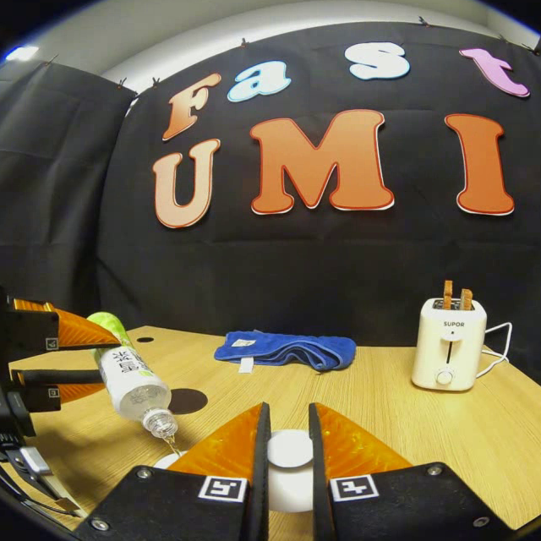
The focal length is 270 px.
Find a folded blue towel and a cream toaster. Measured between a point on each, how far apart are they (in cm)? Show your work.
Folded blue towel: pixel (288, 349), depth ≈ 54.4 cm
Cream toaster: pixel (450, 343), depth ≈ 32.5 cm
Difference across the image ≈ 23.6 cm
Depth difference = 54.4 − 32.5 = 21.9 cm
Distance = √(difference across the image² + depth difference²) = √(23.6² + 21.9²) = 32.2 cm
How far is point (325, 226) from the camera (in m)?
0.570
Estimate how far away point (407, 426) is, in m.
0.275
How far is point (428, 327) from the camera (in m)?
0.357
